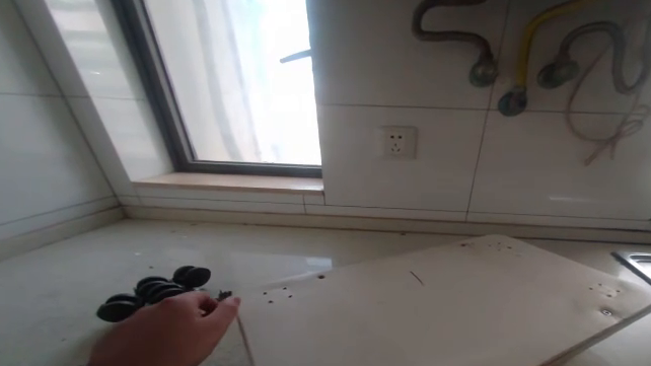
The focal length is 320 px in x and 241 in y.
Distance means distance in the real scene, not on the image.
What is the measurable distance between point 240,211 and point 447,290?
68.5cm

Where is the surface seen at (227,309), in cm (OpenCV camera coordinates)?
(-10.2, 17.1, 32.5)

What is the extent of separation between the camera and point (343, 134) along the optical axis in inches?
30.25

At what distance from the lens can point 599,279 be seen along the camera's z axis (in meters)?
0.349

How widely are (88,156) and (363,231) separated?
2.316 ft

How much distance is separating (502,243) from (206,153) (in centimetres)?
100.0

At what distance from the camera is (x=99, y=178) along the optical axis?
982 millimetres

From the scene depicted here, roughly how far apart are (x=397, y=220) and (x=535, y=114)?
42.4cm

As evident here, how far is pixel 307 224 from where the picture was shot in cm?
86.0

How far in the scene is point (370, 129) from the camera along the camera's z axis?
0.749 metres

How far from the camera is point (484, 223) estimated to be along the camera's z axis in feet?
2.418

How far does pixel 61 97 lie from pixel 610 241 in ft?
4.475

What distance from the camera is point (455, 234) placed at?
2.450 ft

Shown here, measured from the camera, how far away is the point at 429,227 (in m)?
0.759

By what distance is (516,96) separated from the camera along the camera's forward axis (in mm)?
612

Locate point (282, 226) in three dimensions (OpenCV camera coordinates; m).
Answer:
(-0.114, 0.156, 0.884)

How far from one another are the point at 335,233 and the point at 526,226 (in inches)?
19.79

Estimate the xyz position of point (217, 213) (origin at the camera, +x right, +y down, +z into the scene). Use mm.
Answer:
(-287, 119, 946)
